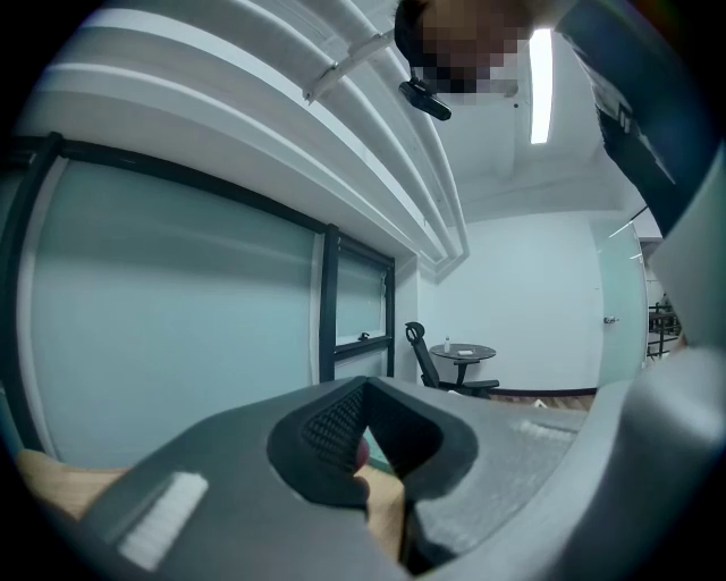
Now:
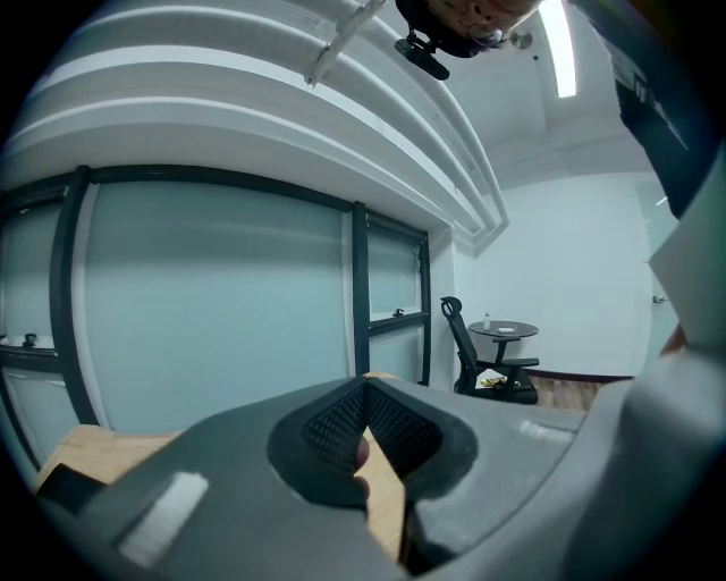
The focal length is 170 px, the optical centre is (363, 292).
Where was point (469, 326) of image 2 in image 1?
[430, 349]
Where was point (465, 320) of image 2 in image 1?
[427, 344]
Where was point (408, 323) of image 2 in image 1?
[373, 347]
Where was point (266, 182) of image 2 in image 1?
[242, 192]
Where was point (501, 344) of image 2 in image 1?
[462, 367]
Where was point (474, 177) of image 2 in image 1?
[441, 210]
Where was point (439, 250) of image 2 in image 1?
[405, 277]
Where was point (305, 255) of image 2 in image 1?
[274, 274]
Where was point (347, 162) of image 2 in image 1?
[328, 186]
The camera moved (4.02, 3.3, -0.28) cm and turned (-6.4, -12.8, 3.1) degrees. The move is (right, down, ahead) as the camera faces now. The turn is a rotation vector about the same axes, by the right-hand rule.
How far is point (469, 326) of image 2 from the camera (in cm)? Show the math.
Same point in image 1: (430, 349)
Lens distortion: too large to triangulate
Depth ≈ 179.8 cm
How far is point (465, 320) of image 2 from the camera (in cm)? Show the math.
Same point in image 1: (427, 344)
Lens distortion: too large to triangulate
Depth ≈ 175.3 cm
